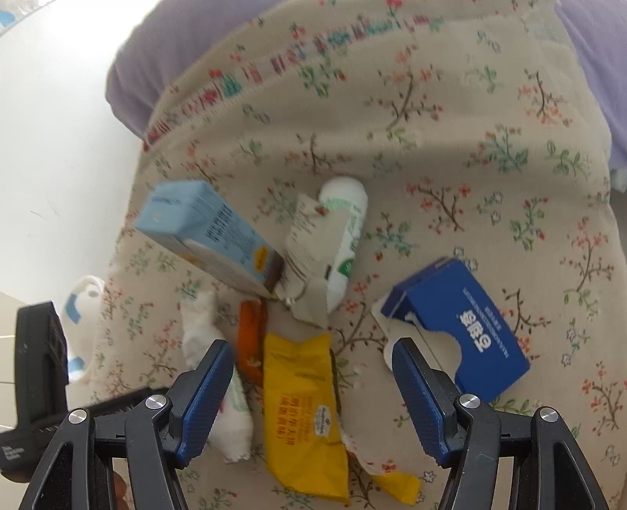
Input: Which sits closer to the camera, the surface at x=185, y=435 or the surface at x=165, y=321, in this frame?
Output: surface at x=185, y=435
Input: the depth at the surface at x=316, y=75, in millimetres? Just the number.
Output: 159
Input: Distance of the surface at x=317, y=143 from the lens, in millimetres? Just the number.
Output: 187
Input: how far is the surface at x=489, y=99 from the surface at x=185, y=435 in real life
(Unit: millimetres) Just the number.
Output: 247
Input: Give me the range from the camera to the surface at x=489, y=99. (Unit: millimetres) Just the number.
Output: 146
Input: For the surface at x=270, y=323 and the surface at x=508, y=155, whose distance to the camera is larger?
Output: surface at x=270, y=323
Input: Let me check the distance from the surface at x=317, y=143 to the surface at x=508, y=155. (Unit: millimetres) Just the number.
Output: 135
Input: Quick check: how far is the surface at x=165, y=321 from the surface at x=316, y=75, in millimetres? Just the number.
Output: 266
